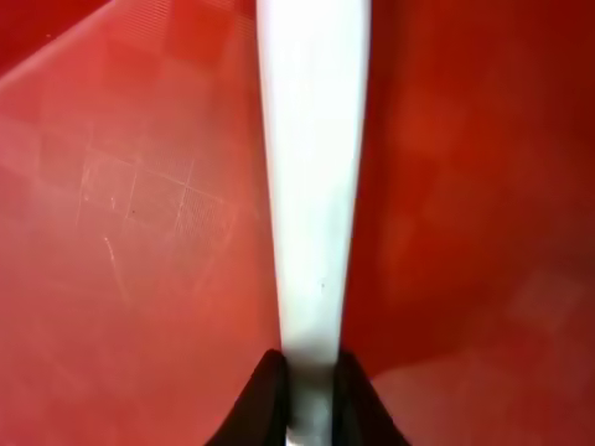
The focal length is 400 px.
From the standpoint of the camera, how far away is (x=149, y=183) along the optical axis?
97 mm

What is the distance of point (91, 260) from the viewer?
0.11m

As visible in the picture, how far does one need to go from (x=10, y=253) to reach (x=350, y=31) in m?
0.11

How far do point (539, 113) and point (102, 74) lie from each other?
0.307ft

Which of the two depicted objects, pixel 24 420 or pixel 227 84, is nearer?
pixel 227 84

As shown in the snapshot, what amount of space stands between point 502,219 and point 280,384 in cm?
5.6

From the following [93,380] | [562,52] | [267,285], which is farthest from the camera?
[93,380]

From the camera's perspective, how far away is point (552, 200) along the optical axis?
3.14 inches

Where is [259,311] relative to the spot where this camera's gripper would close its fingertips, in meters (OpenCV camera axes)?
(-0.012, -0.012, 0.006)

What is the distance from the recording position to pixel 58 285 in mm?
111

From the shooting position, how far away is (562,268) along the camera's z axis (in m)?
0.08

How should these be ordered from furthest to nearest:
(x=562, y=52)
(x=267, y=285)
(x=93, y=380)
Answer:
(x=93, y=380)
(x=267, y=285)
(x=562, y=52)

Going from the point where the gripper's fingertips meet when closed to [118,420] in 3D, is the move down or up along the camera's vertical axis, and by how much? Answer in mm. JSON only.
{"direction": "down", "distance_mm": 24}

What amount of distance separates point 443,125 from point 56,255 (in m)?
0.10

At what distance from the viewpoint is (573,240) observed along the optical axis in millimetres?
81

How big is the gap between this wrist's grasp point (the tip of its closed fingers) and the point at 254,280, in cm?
2.5

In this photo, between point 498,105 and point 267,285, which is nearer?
point 498,105

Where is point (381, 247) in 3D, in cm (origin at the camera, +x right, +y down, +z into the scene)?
(1.9, 0.5, 9.0)

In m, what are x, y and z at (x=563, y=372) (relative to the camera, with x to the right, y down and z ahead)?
(0.061, 0.034, 0.089)

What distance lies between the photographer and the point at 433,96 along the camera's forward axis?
0.08 m

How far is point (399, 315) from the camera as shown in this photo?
93 mm

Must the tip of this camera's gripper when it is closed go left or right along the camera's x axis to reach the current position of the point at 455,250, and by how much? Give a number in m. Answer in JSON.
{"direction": "right", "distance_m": 0.032}

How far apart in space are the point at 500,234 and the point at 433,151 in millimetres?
23

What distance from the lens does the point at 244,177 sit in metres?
0.09

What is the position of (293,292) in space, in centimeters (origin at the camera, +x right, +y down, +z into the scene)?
(-0.1, 1.5, 8.4)
